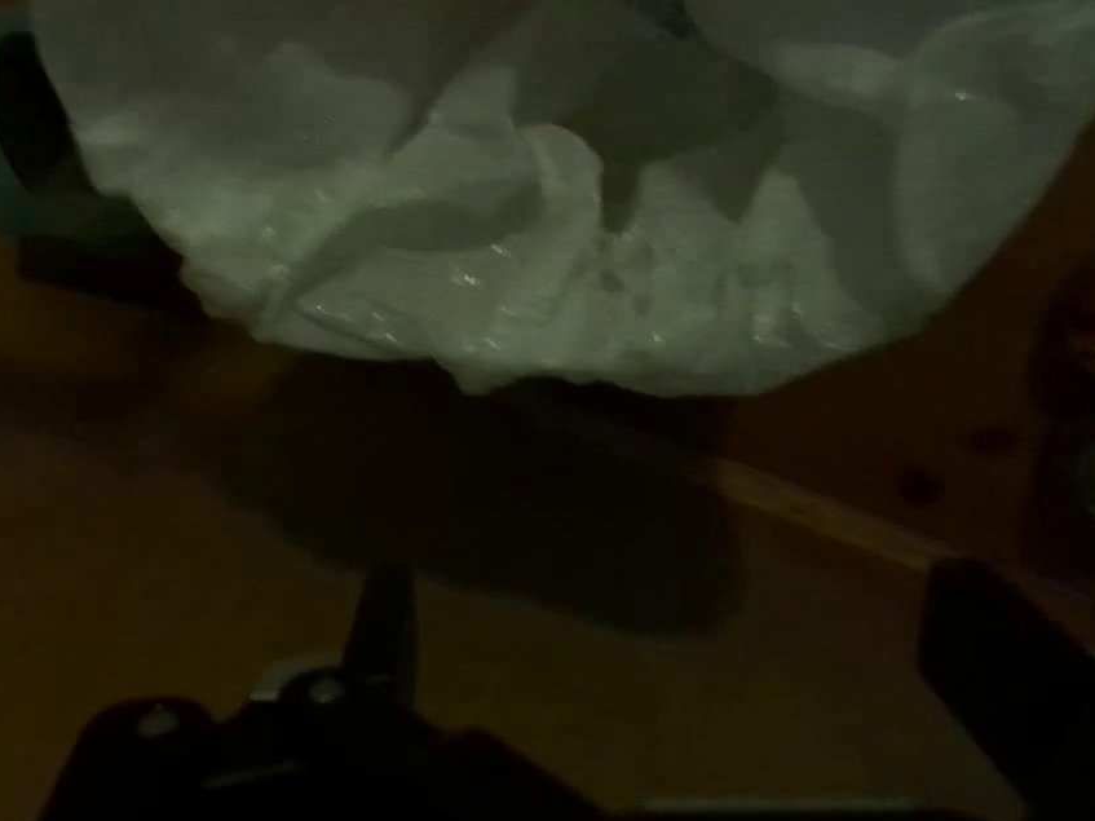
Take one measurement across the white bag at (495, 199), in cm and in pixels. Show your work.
Real size ≈ 24.2 cm
Edge pixels: (126, 199), (1041, 199)
Size in the image = 1041 − 126 = 915 px
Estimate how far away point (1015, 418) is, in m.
0.577
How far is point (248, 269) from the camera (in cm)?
26.8
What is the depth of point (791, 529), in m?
0.600
